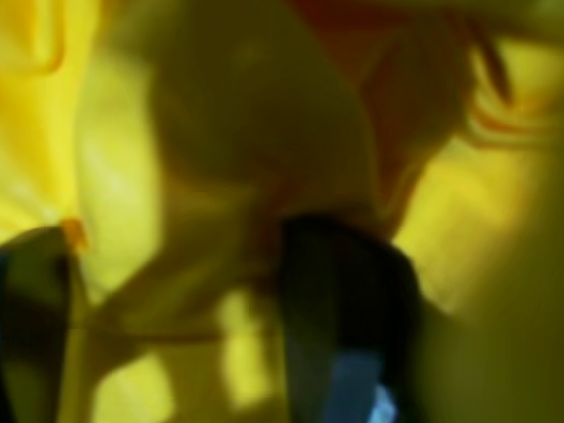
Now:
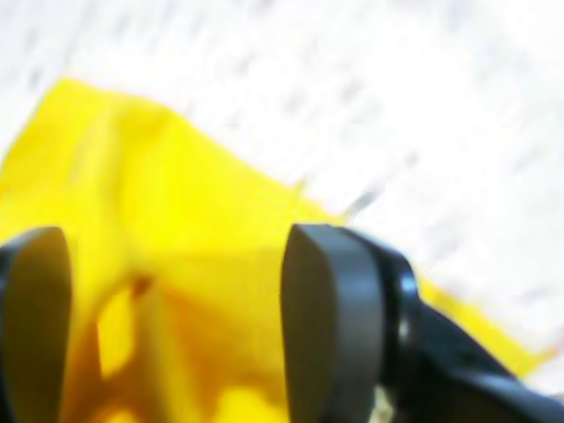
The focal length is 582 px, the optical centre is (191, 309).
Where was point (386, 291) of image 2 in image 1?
moved
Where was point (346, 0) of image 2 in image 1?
out of view
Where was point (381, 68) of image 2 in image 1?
out of view
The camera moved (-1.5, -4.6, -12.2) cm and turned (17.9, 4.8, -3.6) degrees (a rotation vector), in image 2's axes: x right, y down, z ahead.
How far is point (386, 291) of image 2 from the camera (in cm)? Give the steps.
Same point in image 1: it moved, so can't triangulate
Depth by eye ≈ 8.4 cm
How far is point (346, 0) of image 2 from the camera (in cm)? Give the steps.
Same point in image 1: out of view, so can't triangulate
Depth by eye ≈ 26.8 cm
